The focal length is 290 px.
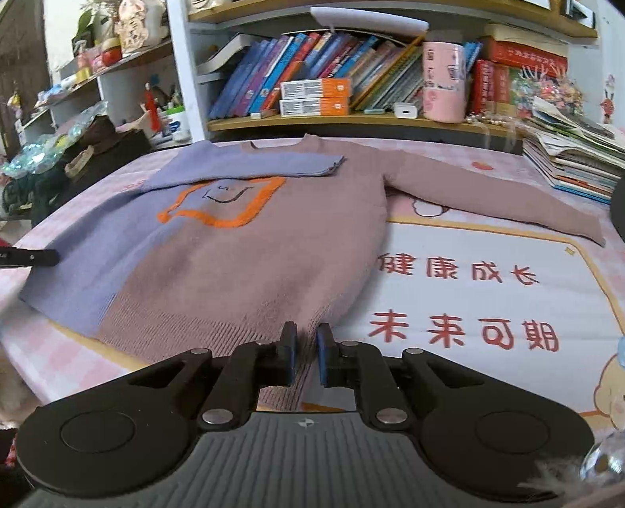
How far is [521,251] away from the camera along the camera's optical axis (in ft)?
0.741

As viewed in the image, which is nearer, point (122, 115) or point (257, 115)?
point (257, 115)

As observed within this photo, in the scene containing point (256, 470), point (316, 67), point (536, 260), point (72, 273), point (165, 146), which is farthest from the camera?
point (165, 146)

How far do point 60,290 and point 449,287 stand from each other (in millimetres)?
366

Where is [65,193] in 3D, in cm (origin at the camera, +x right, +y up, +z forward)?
(-58.4, 14.8, 51.0)

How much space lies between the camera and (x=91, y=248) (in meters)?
0.280

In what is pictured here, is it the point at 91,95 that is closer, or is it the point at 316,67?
the point at 316,67

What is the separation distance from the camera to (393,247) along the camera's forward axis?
246 millimetres

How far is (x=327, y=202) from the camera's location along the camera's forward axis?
30.4cm

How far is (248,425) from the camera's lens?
5.4 cm

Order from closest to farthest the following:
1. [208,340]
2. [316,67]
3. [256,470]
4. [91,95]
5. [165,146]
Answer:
[256,470], [208,340], [316,67], [165,146], [91,95]

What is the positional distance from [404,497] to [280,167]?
39.5 centimetres

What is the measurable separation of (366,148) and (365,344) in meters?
0.393

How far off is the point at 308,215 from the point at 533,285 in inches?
8.51

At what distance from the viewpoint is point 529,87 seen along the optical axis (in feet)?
1.408

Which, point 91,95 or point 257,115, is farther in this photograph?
point 91,95

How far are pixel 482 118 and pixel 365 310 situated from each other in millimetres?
561

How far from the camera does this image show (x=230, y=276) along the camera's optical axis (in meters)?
0.217

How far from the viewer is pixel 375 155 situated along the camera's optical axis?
41.0 centimetres

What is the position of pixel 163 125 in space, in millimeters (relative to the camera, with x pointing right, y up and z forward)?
(-426, 374, 720)

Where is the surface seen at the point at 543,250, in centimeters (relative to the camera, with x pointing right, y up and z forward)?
(22.5, 0.5, 22.4)

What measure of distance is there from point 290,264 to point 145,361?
4.91 inches

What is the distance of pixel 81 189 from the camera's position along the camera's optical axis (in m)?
0.539
